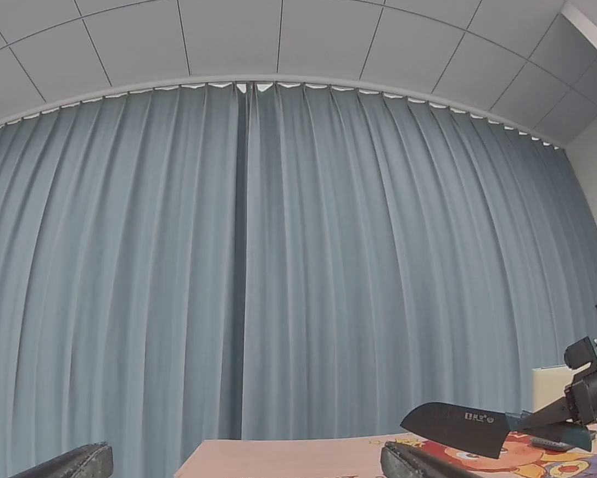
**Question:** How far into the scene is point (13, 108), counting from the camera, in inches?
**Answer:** Maybe 63.0 in.

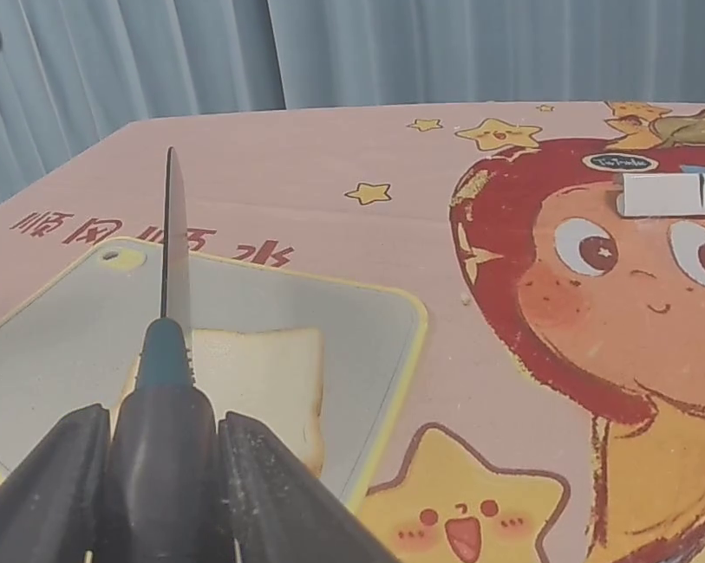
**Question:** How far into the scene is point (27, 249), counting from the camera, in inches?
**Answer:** Maybe 13.0 in.

